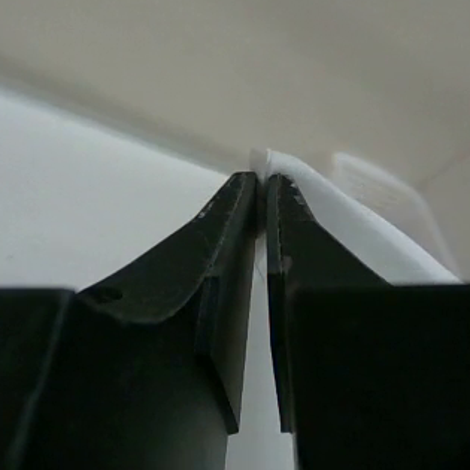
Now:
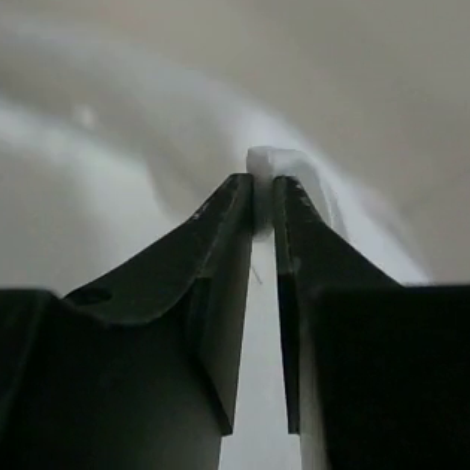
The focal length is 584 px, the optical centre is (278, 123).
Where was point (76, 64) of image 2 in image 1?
[87, 65]
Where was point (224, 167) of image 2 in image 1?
[235, 152]
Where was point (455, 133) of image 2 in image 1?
[457, 109]
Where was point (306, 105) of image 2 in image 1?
[300, 89]
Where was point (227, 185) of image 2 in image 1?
on the gripper
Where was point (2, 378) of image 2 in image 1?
on the gripper
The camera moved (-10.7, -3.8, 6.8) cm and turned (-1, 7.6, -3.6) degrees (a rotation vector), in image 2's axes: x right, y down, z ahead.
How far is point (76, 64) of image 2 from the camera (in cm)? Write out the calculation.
Same point in image 1: (87, 65)
Lens distortion: small
Without the rotation = (87, 65) rotated by (1, -7.6, 3.6) degrees = (1, 36)
Disparity in x = 1 − 76 = -75 px
Pixels from centre = 1 − 278 = -277 px
Depth = (focal length × move right − pixels from centre × move ahead) / disparity = (584 × (-10.7) − (-277) × 6.8) / (-75) = (-6248.8 − (-1883.6)) / (-75) = -4365.2 / (-75) = 58.2 cm
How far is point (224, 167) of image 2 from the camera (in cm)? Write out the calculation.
Same point in image 1: (235, 152)
Lens distortion: small
Without the rotation = (235, 152) rotated by (1, -7.6, 3.6) degrees = (155, 137)
Disparity in x = 155 − 224 = -69 px
Pixels from centre = 155 − 278 = -123 px
Depth = (focal length × move right − pixels from centre × move ahead) / disparity = (584 × (-10.7) − (-123) × 6.8) / (-69) = (-6248.8 − (-836.4)) / (-69) = -5412.4 / (-69) = 78.4 cm
